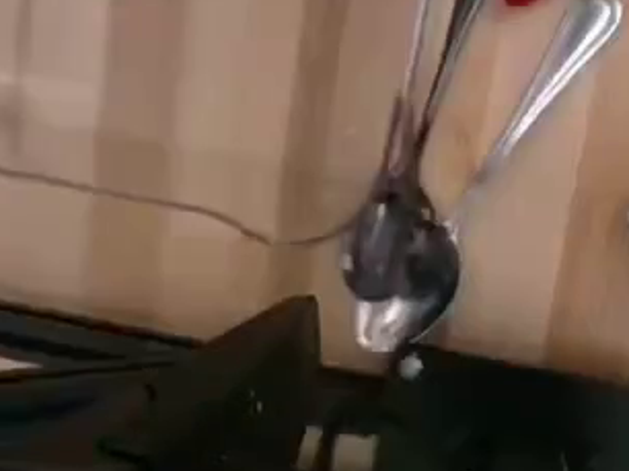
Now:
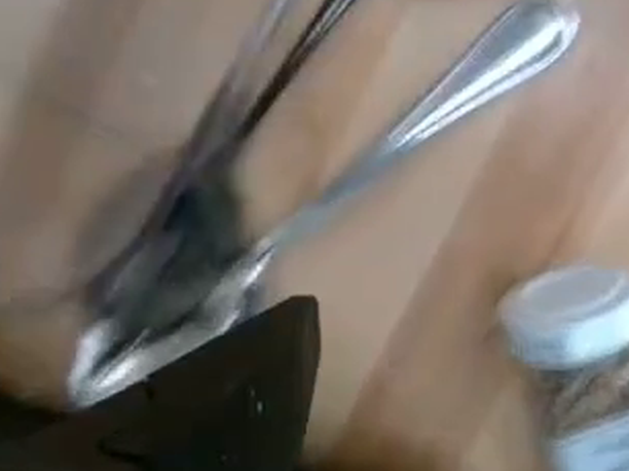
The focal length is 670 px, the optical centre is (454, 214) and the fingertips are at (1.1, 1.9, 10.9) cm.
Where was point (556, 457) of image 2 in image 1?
out of view
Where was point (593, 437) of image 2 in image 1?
out of view
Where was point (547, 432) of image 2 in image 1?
out of view
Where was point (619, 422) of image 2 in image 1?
out of view
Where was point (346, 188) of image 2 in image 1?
[492, 169]
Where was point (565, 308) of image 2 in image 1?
out of view
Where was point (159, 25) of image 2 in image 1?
[346, 99]
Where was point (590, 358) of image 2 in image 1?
out of view
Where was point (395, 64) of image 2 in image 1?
[503, 73]
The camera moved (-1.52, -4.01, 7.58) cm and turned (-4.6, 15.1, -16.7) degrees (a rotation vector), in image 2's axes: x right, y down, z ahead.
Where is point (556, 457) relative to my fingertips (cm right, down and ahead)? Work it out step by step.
In image 1: out of view, so can't triangulate
Estimated depth ≈ 19.5 cm
Right of the camera = (x − centre x) × depth / focal length = (556 − 454) × 19.5 / 670 = 3.0 cm
Down from the camera = (y − centre y) × depth / focal length = (457 − 214) × 19.5 / 670 = 7.1 cm
Offset = (right, down, depth) − fingertips = (3.0, 7.1, 19.5) − (1.1, 1.9, 10.9) = (1.9, 5.2, 8.6) cm
Between the fingers? no
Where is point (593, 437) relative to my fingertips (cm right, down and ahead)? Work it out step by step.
In image 1: out of view, so can't triangulate
Estimated depth ≈ 19.1 cm
Right of the camera = (x − centre x) × depth / focal length = (593 − 454) × 19.1 / 670 = 4.0 cm
Down from the camera = (y − centre y) × depth / focal length = (437 − 214) × 19.1 / 670 = 6.4 cm
Offset = (right, down, depth) − fingertips = (4.0, 6.4, 19.1) − (1.1, 1.9, 10.9) = (2.9, 4.5, 8.2) cm
Between the fingers? no
